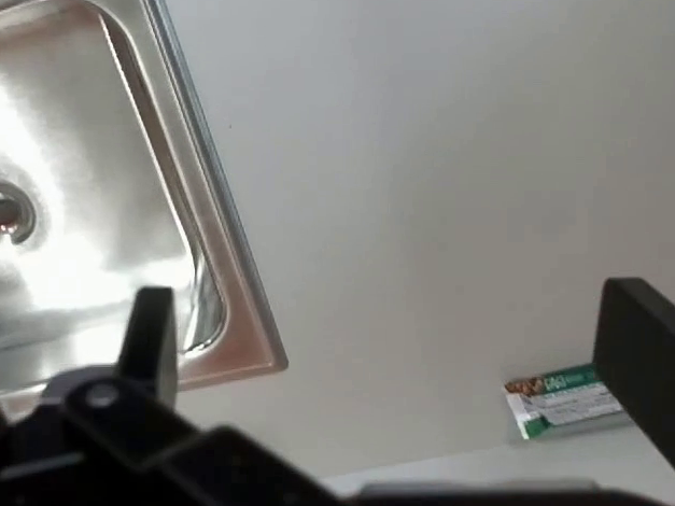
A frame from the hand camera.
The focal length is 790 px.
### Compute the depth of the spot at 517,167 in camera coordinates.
0.579 metres from the camera.

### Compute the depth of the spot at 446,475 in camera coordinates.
0.706 metres from the camera.

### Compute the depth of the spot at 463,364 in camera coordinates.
0.668 metres from the camera.

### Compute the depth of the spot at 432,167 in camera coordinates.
0.575 metres from the camera.

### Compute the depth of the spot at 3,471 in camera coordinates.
0.103 metres from the camera.

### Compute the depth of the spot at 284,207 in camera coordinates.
0.586 metres from the camera.

